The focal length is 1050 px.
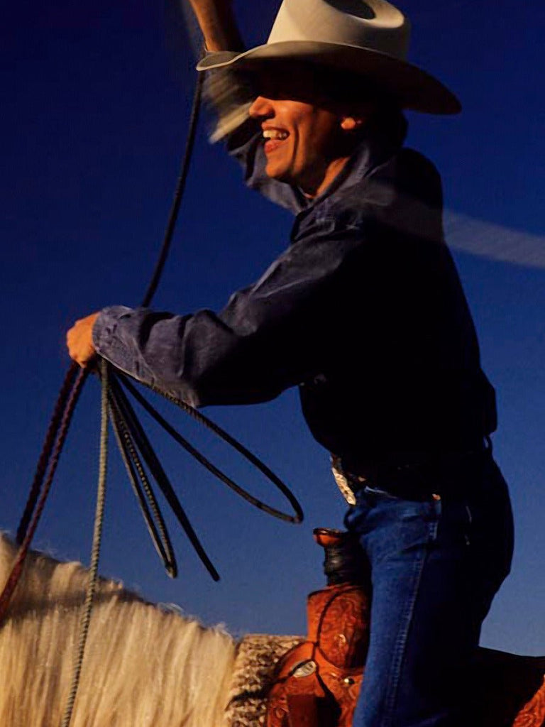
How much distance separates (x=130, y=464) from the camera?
2656 millimetres

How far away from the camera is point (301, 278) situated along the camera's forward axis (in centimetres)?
220

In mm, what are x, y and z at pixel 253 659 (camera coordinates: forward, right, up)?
(2916, -52, -825)

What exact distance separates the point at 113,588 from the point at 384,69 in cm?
162

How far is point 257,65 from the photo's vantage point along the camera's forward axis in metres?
2.61

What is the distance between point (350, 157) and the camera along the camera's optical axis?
246 centimetres

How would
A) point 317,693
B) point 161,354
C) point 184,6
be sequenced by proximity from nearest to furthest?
point 161,354 < point 317,693 < point 184,6

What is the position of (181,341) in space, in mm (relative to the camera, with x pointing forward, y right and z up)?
(2201, -192, 45)

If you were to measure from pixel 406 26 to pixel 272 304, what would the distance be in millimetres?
1044

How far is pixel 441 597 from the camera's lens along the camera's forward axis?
7.68 ft

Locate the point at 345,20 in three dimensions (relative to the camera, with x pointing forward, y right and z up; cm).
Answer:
(263, 18, 86)

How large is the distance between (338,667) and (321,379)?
767 mm

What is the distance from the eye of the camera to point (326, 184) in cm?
254

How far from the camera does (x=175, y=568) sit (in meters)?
2.68

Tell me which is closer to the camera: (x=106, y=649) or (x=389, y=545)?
(x=389, y=545)

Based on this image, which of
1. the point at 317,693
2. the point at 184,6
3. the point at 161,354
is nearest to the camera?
the point at 161,354

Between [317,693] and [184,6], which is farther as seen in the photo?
[184,6]

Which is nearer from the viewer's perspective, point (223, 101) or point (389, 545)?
point (389, 545)

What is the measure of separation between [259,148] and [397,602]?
61.0 inches

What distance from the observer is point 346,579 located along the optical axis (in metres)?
2.69

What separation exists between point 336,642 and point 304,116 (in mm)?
1309

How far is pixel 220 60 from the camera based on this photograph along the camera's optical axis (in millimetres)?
2939

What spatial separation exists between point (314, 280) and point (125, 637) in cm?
131
